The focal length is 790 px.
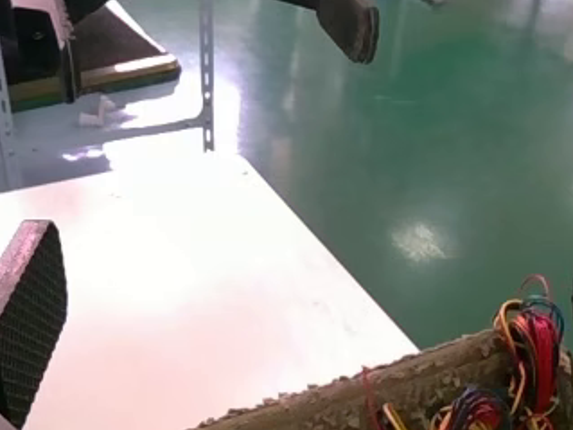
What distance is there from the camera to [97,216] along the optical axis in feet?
3.44

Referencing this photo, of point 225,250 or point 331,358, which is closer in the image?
point 331,358

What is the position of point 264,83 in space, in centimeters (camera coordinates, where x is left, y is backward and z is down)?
(8.5, -303.8, -51.1)

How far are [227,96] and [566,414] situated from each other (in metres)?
2.55

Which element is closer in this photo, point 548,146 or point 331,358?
point 331,358

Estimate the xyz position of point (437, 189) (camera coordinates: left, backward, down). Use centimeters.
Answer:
(-47.6, -249.4, -8.1)

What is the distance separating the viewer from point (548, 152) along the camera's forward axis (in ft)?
8.96

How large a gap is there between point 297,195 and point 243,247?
4.645 ft

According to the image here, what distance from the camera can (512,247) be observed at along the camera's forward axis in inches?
89.17

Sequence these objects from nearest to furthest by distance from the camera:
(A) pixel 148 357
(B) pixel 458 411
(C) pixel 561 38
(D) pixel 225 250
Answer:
(B) pixel 458 411, (A) pixel 148 357, (D) pixel 225 250, (C) pixel 561 38

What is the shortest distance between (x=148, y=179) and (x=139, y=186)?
0.079ft

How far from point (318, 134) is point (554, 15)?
1.79 m

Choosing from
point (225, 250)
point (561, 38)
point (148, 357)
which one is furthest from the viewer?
point (561, 38)

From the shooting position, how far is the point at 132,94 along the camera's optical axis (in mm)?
1921

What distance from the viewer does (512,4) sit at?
156.52 inches

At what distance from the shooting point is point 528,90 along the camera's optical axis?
314.5 centimetres

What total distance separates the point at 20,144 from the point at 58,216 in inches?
28.96

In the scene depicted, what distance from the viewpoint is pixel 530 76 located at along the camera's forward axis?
3256 mm

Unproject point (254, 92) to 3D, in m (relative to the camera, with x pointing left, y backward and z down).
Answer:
(0.124, -2.972, -0.466)

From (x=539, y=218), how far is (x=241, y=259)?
163.1 cm

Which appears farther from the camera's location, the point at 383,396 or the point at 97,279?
the point at 97,279

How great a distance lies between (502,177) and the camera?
2.57m

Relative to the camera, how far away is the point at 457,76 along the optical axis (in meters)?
3.22
